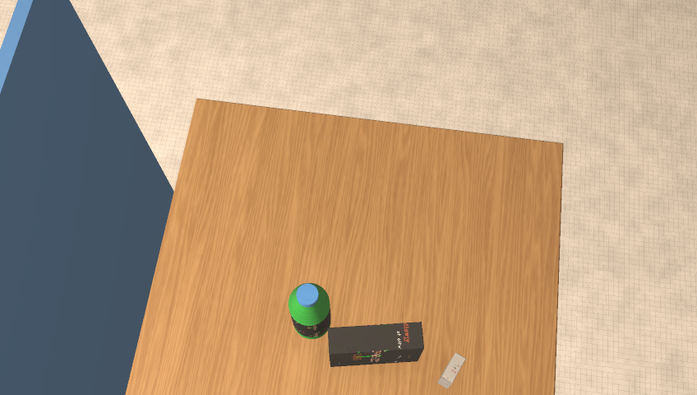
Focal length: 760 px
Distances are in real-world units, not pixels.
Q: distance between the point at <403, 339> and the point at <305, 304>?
about 15.0 centimeters
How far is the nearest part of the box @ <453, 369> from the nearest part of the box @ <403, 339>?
about 4.1 centimeters
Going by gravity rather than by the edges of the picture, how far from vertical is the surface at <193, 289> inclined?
about 90°
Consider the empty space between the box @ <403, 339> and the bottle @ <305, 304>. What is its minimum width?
about 1.4 centimeters
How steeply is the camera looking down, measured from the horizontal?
about 68°
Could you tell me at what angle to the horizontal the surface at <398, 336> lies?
about 0°
